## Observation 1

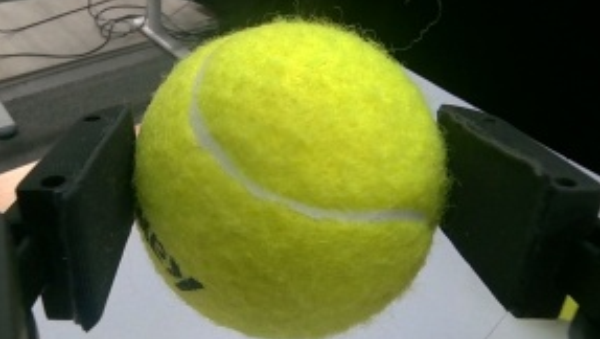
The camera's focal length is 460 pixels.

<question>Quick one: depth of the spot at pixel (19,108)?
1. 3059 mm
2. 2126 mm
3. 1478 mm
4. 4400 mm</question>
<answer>3. 1478 mm</answer>
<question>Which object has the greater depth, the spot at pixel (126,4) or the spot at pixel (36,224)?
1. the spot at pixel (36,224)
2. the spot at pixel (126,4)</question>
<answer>2. the spot at pixel (126,4)</answer>
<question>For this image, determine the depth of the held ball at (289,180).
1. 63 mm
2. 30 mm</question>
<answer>1. 63 mm</answer>
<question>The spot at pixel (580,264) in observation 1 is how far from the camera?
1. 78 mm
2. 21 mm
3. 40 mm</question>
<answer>1. 78 mm</answer>
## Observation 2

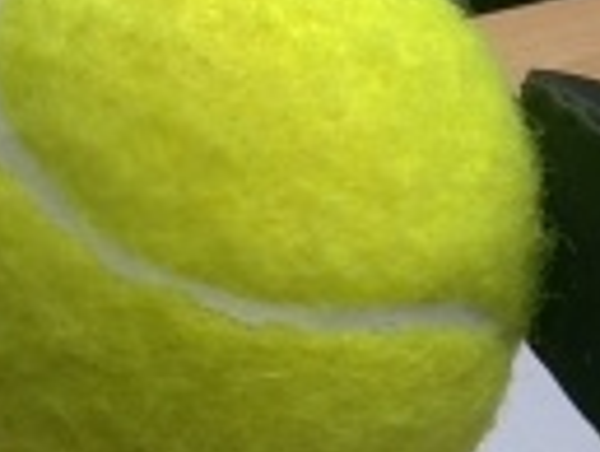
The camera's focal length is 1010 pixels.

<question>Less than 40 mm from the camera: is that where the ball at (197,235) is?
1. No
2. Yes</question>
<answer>1. No</answer>
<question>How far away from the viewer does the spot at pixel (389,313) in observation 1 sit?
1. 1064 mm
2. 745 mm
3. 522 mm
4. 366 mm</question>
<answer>4. 366 mm</answer>
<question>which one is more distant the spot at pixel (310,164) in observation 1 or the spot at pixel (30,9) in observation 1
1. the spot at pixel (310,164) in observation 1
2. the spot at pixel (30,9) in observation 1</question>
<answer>2. the spot at pixel (30,9) in observation 1</answer>
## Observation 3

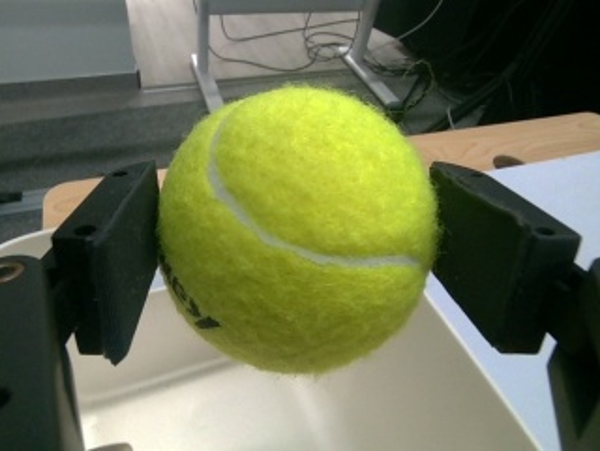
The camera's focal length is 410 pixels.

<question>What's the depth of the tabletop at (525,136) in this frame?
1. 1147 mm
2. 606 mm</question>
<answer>2. 606 mm</answer>
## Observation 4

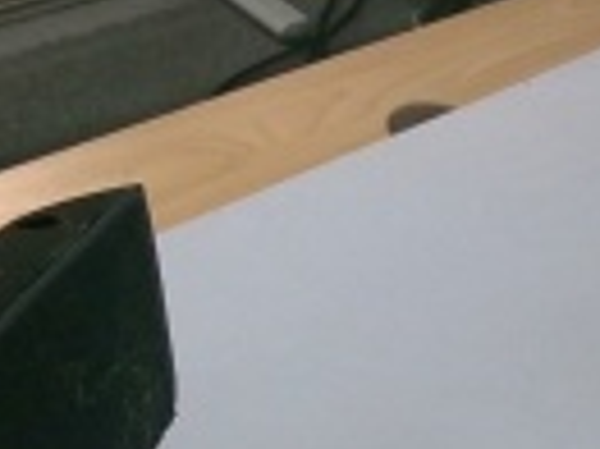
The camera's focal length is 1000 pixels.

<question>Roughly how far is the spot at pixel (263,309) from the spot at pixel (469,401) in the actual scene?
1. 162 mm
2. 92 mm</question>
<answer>2. 92 mm</answer>
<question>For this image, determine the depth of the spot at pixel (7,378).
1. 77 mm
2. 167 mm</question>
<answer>1. 77 mm</answer>
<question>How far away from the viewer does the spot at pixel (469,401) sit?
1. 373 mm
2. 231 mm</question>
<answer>1. 373 mm</answer>
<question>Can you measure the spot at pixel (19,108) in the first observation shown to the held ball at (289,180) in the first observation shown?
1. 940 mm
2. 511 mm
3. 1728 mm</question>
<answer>3. 1728 mm</answer>
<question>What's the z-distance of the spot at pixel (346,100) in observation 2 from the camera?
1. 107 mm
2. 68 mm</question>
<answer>2. 68 mm</answer>
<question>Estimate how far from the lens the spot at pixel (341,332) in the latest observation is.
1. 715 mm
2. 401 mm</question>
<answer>2. 401 mm</answer>
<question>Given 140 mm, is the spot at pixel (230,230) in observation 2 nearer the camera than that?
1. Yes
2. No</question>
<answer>1. Yes</answer>
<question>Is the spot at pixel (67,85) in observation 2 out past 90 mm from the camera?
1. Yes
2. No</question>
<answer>2. No</answer>
